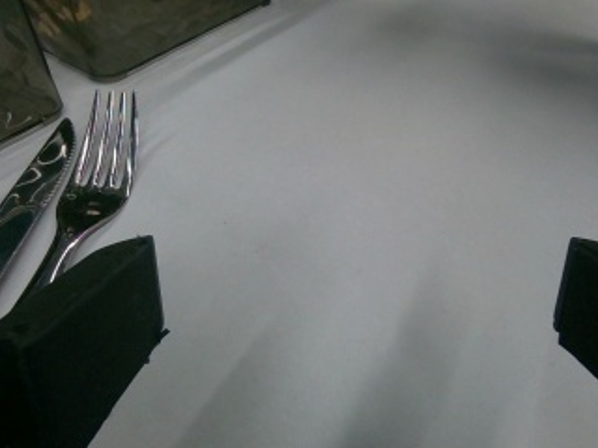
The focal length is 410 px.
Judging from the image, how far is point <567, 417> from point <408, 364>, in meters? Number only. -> 0.054
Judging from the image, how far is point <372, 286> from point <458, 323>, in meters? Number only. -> 0.034
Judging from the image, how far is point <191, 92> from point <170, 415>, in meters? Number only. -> 0.158
